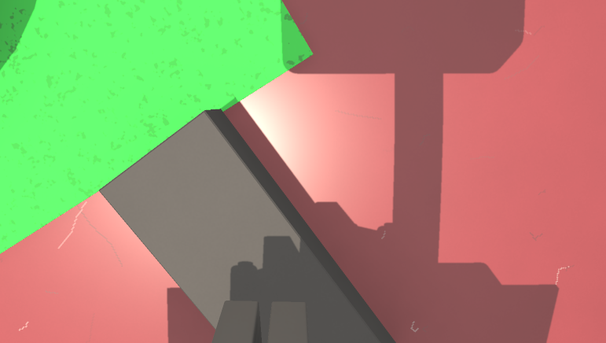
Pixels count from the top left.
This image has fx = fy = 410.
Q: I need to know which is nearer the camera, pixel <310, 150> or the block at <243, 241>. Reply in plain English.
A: Of pixel <310, 150> and the block at <243, 241>, the camera is closer to the block at <243, 241>.
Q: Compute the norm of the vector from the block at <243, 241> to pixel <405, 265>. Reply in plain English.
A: The distance separating the block at <243, 241> and pixel <405, 265> is roughly 7.7 cm.
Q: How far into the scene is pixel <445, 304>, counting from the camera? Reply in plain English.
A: The camera is separated from pixel <445, 304> by 17.7 cm.
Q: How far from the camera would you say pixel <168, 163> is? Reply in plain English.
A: The camera is separated from pixel <168, 163> by 12.7 cm.
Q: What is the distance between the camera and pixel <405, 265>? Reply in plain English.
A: Pixel <405, 265> sits 17.3 cm from the camera.
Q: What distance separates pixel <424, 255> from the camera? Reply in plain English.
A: In this image, the depth of pixel <424, 255> is roughly 17.2 cm.
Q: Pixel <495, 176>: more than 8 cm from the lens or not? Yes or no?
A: Yes.
